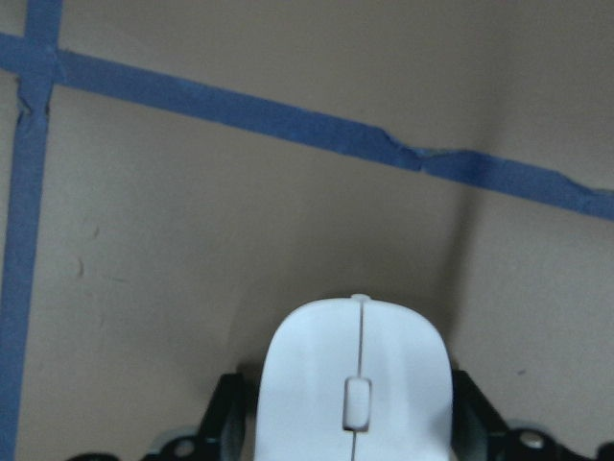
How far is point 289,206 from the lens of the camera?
0.138m

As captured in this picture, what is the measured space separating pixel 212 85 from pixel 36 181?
0.207 feet

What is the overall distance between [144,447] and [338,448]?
0.249 ft

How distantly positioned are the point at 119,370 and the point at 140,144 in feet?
0.253

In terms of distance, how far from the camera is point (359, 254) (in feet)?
0.462

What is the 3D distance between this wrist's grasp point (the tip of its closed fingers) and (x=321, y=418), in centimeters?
3.3

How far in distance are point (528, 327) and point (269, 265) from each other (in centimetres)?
8.6

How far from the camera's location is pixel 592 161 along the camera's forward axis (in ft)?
0.435

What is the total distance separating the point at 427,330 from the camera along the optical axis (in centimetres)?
13.2

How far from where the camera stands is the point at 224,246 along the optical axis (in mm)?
142

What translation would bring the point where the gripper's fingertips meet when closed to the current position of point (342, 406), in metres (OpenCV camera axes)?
(-0.002, -0.007, -0.032)

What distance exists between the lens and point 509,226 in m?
0.138

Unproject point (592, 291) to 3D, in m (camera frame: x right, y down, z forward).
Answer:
(0.090, 0.019, 0.141)

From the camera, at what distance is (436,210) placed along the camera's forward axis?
13.7 centimetres

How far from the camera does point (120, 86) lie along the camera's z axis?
13.2 cm

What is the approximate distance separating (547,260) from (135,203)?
130 mm

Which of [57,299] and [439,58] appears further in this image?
[57,299]

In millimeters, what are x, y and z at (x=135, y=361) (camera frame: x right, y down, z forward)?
(-59, 45, 152)

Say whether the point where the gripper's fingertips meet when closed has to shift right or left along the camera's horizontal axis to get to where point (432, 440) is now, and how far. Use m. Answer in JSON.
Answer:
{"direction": "right", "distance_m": 0.024}

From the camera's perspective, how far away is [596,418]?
0.496ft

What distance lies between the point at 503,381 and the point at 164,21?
6.09 inches

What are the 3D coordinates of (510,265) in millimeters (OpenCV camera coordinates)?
(63, 11, 140)
